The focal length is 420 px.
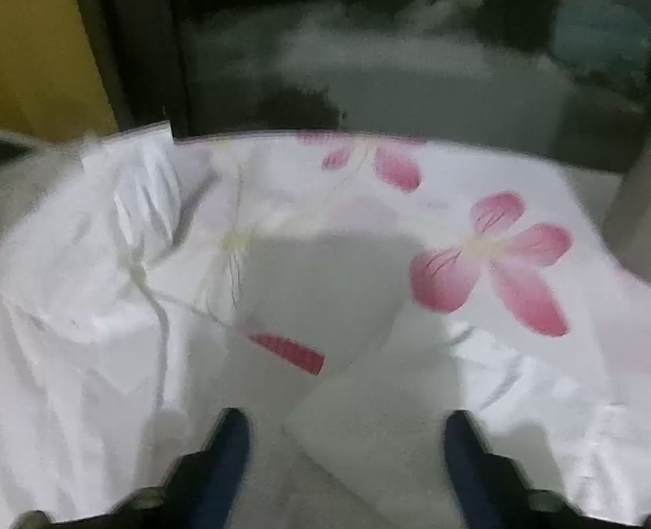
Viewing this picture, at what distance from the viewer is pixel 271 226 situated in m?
0.217

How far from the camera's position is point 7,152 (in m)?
0.275

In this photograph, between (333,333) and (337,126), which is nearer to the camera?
(333,333)

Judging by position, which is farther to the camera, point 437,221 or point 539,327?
point 437,221

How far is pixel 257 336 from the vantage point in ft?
0.541

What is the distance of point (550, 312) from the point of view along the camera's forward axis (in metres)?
0.162

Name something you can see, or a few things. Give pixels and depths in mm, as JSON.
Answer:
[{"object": "floral sheet", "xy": [486, 272], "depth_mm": 182}]

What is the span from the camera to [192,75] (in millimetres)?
367

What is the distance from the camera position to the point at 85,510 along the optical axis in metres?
0.108

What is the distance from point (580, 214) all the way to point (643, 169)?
0.173 ft

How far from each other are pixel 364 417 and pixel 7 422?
0.154m

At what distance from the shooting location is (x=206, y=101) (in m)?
0.395

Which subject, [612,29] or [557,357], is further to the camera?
[612,29]

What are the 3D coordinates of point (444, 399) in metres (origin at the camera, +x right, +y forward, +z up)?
(0.042, 0.137, -0.047)

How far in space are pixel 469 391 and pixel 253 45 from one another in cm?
39.7

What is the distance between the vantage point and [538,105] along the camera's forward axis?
1.500 ft

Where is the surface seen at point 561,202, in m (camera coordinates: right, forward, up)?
(0.141, 0.219, 0.041)

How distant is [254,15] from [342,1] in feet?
0.312
